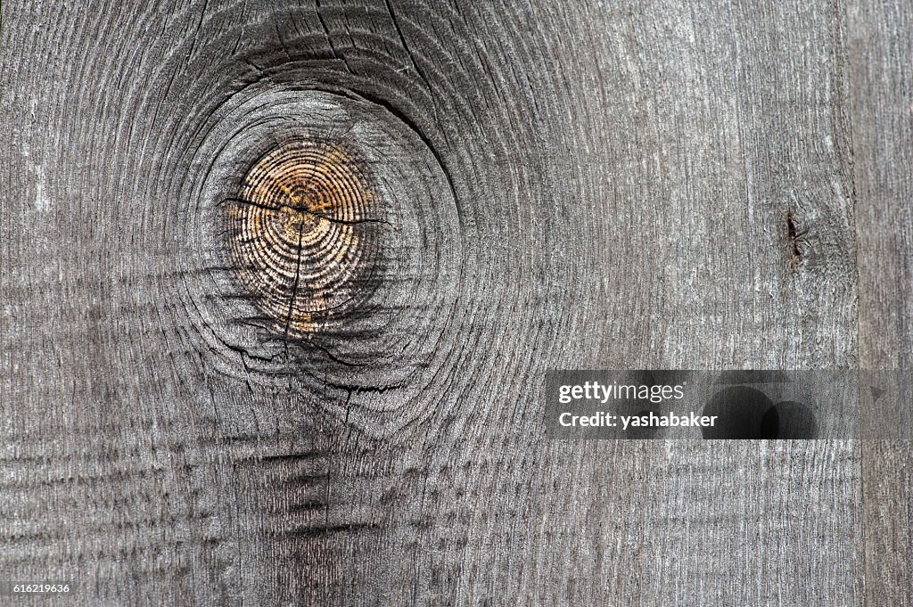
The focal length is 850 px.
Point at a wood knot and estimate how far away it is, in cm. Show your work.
Pixel: (303, 233)
Edges: (301, 336), (307, 141)
Size in pixels = √((307 - 301)² + (336 - 141)²) = 195 px
Actual size ≈ 3.5 cm
Depth = focal length × actual size / size in pixels = 850 × 3.5 / 195 = 15.3 cm
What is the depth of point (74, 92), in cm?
15.6
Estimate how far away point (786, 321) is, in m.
0.160
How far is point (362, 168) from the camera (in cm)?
15.3
